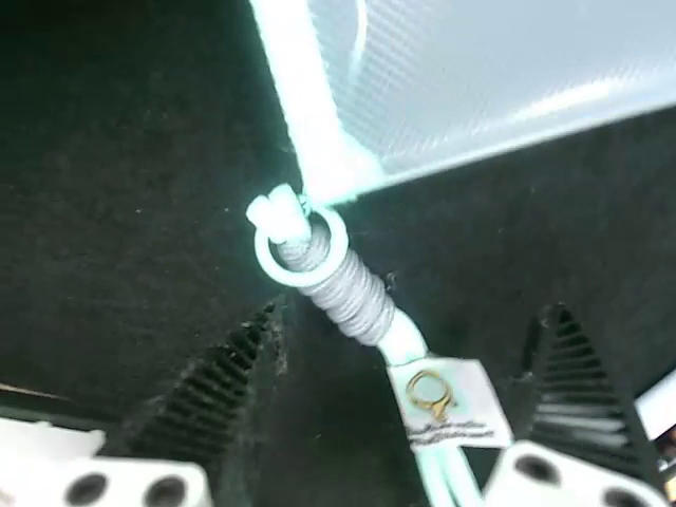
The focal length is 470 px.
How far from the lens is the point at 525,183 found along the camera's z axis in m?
0.127

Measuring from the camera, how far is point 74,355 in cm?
13.7

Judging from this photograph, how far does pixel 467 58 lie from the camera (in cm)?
11.4

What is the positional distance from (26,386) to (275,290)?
7.9cm

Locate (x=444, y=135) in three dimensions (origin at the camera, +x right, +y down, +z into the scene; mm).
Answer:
(25, -30, 120)

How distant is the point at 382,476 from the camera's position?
0.537 feet

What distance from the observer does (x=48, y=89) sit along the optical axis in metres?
0.111

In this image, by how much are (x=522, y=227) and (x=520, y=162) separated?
0.018 metres

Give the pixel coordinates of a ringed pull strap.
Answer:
(349, 296)

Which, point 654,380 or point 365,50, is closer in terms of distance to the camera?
point 365,50

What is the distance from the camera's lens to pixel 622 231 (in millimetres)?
135

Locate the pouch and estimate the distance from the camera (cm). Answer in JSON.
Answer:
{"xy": [475, 74], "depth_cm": 11.6}

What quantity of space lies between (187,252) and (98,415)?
0.197ft

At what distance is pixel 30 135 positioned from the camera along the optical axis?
0.114 m

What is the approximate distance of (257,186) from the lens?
123mm

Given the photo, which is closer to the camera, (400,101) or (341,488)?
(400,101)

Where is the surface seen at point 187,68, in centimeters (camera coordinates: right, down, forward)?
(-3.6, -4.3, 11.1)

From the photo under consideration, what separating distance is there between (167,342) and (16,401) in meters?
0.047
